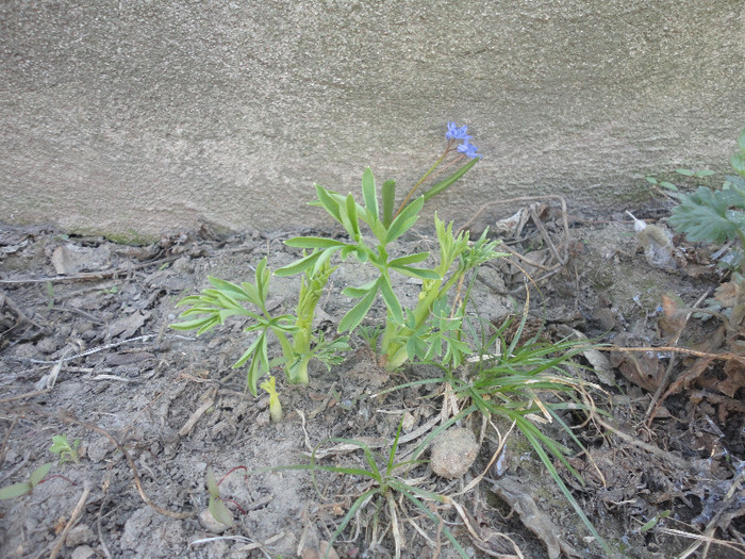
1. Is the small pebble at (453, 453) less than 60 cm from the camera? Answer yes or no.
yes
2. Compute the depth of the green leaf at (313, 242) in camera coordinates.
about 26.8 cm
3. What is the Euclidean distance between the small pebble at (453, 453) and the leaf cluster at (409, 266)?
about 9.1 cm
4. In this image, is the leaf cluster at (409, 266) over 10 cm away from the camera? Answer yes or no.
yes
